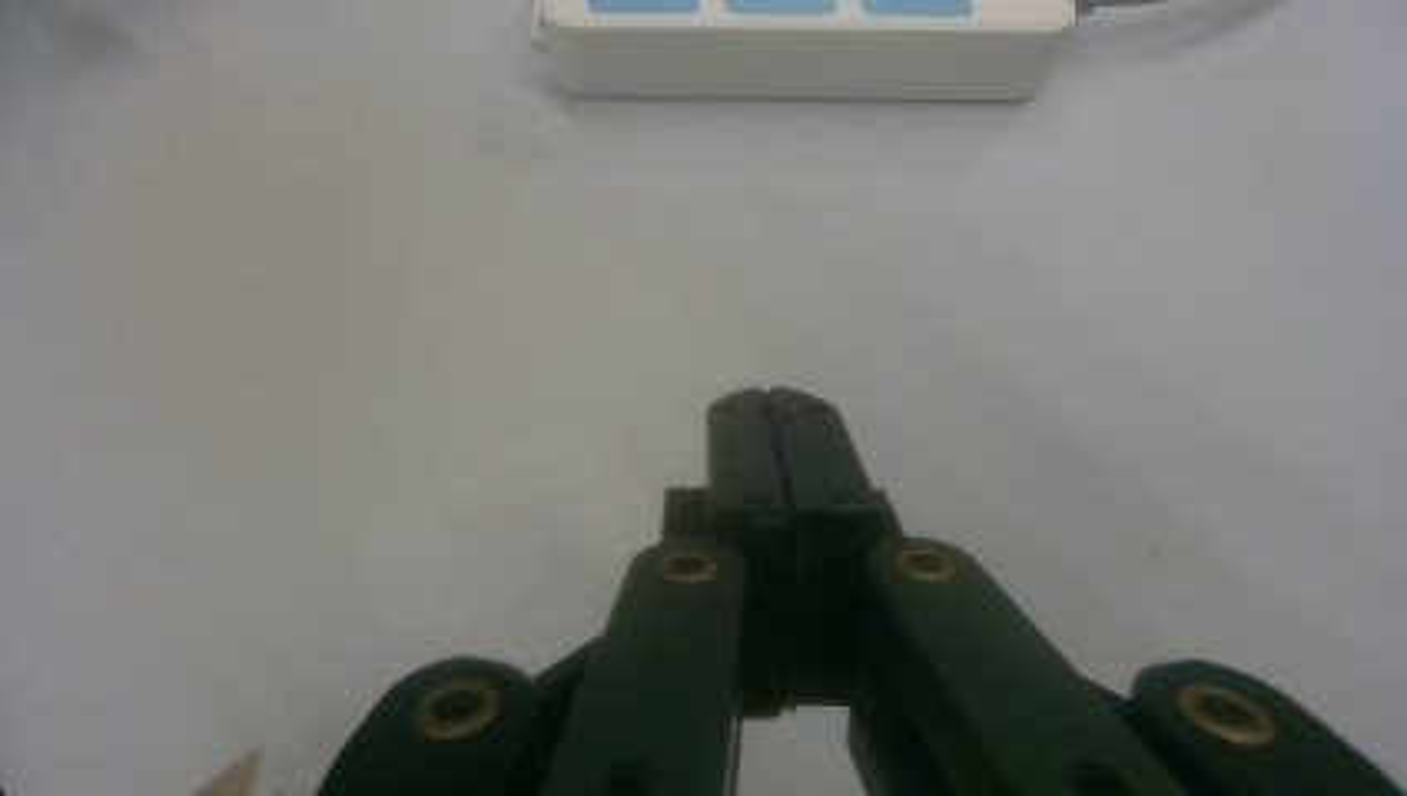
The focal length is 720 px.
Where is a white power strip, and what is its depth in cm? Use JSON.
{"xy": [632, 48], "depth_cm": 22.4}
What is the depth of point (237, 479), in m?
0.184
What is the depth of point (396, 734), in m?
0.054
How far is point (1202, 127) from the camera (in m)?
0.242
